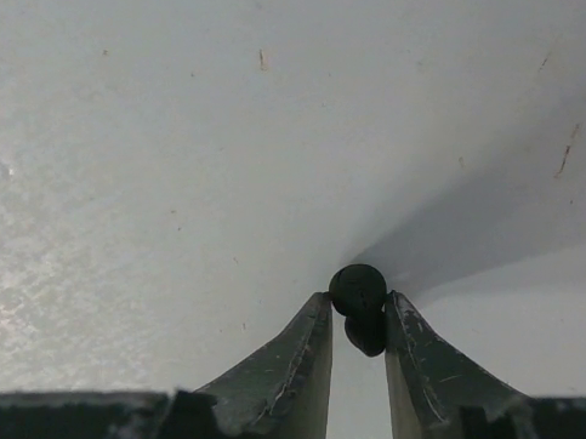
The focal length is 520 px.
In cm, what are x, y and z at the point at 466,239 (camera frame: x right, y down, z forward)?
(4.9, 0.6, 14.2)

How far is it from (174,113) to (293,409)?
89 mm

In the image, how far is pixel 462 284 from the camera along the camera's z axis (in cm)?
14.9

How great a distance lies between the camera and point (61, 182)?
14.7 cm

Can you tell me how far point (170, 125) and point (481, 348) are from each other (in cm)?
11.4

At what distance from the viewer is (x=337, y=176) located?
0.138 metres

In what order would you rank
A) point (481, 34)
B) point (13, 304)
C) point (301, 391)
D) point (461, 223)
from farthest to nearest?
point (13, 304)
point (461, 223)
point (481, 34)
point (301, 391)

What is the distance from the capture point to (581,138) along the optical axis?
0.125 m

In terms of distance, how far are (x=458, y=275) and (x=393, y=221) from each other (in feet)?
0.088

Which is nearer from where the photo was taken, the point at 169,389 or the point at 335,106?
the point at 335,106

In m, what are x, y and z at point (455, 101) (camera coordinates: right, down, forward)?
(0.040, -0.029, 0.125)

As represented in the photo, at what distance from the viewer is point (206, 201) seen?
0.476 ft

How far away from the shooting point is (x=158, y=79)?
0.430 ft

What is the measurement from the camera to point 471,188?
0.442 feet

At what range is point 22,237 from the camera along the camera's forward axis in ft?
0.515

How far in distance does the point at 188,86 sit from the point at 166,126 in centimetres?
1.2

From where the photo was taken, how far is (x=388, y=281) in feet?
0.496

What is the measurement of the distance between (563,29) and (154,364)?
0.154 m

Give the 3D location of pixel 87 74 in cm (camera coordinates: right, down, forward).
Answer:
(-4.8, -3.4, 13.3)

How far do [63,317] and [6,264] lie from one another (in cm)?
2.2

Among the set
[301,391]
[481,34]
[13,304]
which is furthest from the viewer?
[13,304]
